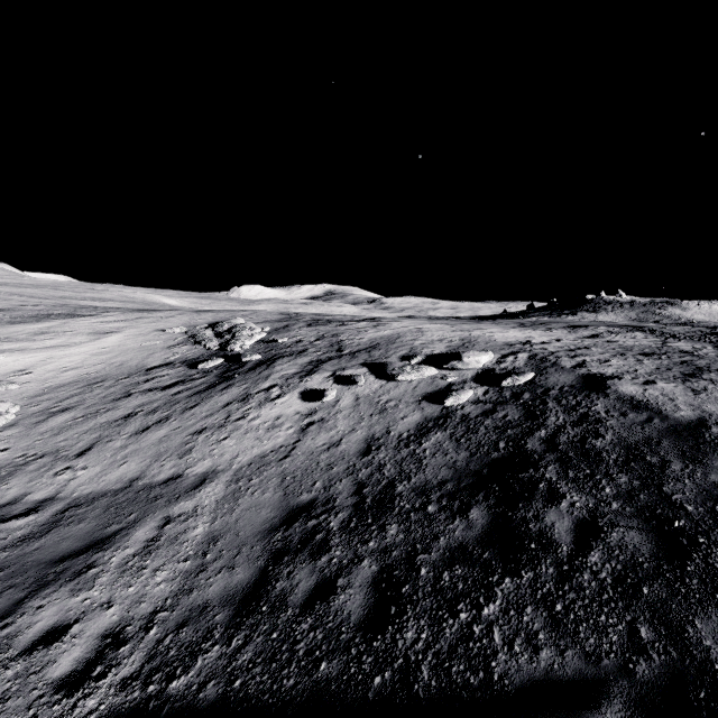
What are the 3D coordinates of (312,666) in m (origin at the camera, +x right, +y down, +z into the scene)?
(-0.60, 4.00, 4.66)

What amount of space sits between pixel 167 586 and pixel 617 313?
70.4 metres

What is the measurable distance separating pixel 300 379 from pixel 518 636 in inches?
392

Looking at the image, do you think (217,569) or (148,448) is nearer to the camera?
(217,569)

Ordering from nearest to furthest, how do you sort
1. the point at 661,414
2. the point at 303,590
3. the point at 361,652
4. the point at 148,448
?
the point at 361,652 → the point at 303,590 → the point at 661,414 → the point at 148,448

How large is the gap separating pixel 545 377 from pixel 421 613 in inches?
332

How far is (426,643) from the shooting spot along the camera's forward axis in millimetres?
4641

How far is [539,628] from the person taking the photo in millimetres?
4527

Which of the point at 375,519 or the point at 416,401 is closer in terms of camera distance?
the point at 375,519

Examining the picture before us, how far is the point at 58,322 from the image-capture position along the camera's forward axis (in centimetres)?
2412

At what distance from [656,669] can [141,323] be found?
28.3m

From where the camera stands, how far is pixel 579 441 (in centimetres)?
779

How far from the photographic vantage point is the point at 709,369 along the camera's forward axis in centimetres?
1115

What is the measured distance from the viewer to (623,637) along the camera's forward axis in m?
4.25

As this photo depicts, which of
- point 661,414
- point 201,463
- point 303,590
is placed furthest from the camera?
point 201,463

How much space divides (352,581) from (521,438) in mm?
4953

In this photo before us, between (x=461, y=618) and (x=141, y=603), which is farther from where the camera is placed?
(x=141, y=603)

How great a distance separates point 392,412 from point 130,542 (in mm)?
6835

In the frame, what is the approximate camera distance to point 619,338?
64.5 ft

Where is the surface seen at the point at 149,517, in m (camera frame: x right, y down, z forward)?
(-4.62, 3.51, 7.93)

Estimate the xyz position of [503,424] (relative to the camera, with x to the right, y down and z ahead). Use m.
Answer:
(3.60, 1.64, 8.98)

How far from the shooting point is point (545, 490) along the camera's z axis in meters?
6.65

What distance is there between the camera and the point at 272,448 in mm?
10008
